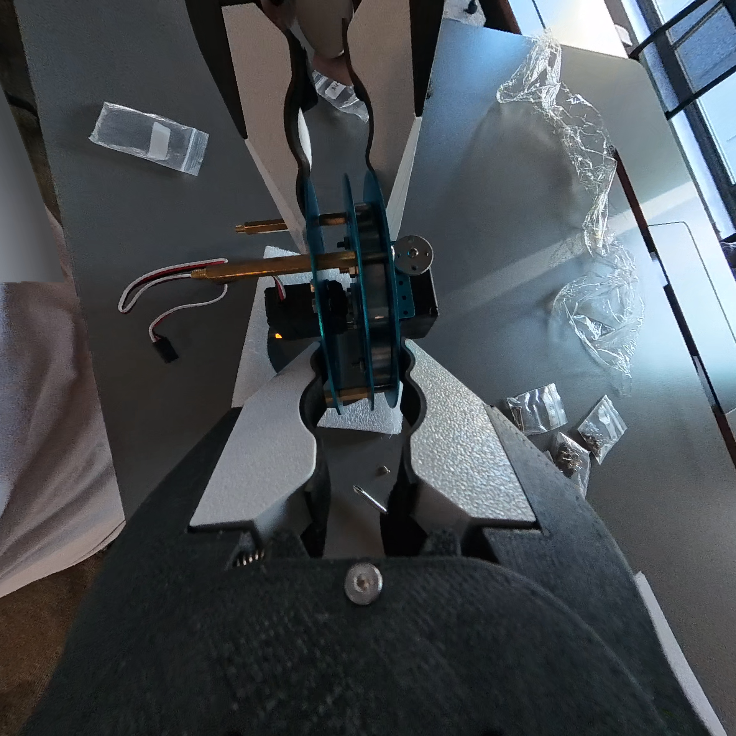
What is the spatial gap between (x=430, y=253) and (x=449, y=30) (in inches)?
15.18

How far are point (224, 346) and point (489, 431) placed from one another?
0.593 ft

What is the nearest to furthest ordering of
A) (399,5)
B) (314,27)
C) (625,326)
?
(399,5) → (314,27) → (625,326)

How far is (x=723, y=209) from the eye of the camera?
2315 mm

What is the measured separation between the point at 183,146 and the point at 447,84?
280mm

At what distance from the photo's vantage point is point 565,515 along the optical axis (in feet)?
0.209

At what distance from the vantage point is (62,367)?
0.631ft

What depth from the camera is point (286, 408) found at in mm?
92

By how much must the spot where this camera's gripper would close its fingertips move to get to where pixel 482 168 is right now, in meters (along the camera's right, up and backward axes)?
(0.121, 0.194, -0.169)

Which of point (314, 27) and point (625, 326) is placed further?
point (625, 326)

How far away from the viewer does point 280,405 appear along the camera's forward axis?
93mm

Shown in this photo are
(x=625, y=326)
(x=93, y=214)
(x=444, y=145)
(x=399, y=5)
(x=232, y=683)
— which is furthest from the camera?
(x=625, y=326)

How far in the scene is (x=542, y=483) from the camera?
7.0 centimetres

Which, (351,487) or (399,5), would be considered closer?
(399,5)

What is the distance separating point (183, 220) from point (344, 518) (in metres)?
0.233

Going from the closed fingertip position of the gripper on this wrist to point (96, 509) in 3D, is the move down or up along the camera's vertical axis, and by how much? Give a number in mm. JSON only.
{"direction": "down", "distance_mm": 130}

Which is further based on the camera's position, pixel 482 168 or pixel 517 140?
pixel 517 140

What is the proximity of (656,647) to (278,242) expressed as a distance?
0.841 ft

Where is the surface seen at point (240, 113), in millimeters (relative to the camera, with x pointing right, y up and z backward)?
(-55, 109, -133)

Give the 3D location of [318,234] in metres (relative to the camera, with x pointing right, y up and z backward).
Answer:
(-0.023, 0.063, -0.147)

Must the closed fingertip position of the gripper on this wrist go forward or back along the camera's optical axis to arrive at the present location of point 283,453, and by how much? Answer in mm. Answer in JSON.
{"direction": "back", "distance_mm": 75}

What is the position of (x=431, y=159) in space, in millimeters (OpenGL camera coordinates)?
(61, 203, -300)

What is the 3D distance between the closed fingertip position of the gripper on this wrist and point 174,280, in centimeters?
14.3

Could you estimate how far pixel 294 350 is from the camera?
219mm

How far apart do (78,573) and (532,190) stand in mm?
1431

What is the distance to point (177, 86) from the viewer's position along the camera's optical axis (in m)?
0.228

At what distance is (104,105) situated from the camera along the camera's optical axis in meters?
0.206
